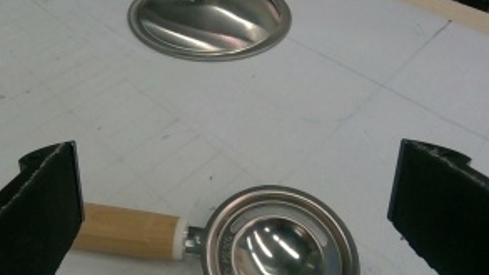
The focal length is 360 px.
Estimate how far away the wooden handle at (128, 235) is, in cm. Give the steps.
True size ≈ 2.0 cm
Edges: (126, 254), (132, 211)
Size in the image = √((132 - 126)² + (254 - 211)²) = 43 px
Distance from the camera = focal length × true size / size in the image = 360 × 2.0 / 43 = 16.7 cm
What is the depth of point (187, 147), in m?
0.22
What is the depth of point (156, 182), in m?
0.21
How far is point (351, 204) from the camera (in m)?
0.20
